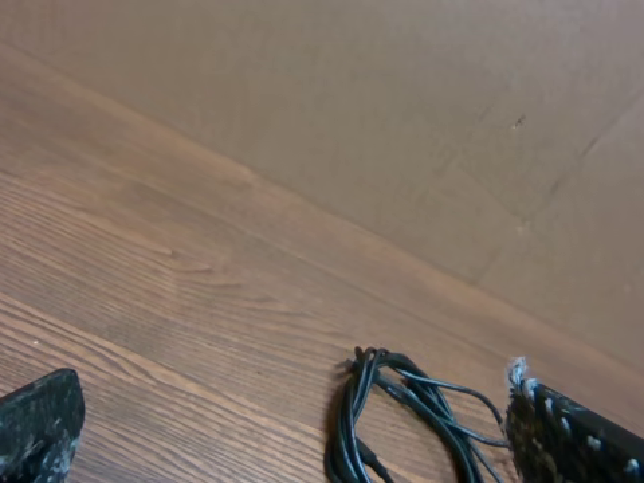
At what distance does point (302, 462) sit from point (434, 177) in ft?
1.40

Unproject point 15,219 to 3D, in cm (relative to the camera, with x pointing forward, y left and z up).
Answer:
(32.1, 23.5, 1.7)

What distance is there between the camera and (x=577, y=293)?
0.67 metres

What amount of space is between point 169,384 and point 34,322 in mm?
93

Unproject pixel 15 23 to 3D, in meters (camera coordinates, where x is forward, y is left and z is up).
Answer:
(0.529, 0.388, 0.276)

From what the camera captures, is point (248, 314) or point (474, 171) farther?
point (474, 171)

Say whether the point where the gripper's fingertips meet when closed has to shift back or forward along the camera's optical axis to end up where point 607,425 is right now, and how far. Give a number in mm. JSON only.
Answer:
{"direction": "back", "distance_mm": 23}

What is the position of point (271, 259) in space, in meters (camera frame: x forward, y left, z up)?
(0.455, 0.053, -0.019)

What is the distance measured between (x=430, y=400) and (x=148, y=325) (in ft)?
0.78

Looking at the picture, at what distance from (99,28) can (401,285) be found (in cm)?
49.6

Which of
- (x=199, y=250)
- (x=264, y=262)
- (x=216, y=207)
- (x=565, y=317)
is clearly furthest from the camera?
(x=565, y=317)

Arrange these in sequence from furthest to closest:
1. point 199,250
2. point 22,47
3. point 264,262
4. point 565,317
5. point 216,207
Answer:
point 565,317 > point 22,47 > point 216,207 > point 264,262 > point 199,250

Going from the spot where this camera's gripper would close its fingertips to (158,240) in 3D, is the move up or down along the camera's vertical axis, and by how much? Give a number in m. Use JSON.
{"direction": "up", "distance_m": 0.035}

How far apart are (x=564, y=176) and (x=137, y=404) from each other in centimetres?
58.0

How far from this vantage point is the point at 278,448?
0.917 feet

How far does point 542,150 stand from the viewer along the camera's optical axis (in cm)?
57.9

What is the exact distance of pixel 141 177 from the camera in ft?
1.49

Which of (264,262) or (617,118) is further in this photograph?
(617,118)

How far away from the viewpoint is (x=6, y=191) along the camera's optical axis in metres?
0.34

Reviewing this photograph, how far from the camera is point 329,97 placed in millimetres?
558

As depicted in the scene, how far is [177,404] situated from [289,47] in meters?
0.43

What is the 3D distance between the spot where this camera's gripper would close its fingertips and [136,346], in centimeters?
22.9

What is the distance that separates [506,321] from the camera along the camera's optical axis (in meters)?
0.62

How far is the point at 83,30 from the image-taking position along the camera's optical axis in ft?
1.74

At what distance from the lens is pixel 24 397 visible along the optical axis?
0.244 ft

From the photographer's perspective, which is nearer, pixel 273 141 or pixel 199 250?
pixel 199 250

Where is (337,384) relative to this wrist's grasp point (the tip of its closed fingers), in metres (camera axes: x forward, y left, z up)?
(0.259, -0.018, -0.082)
